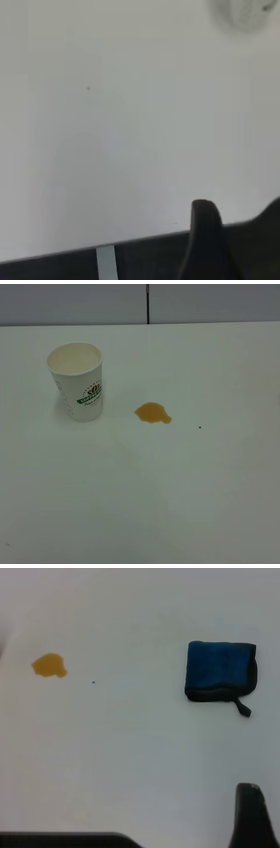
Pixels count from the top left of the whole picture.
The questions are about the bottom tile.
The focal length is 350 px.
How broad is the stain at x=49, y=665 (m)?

0.051 m

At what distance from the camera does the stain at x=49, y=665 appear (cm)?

61.6 cm

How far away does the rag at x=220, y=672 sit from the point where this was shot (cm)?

56.5 cm

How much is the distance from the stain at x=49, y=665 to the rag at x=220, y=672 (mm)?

295 mm

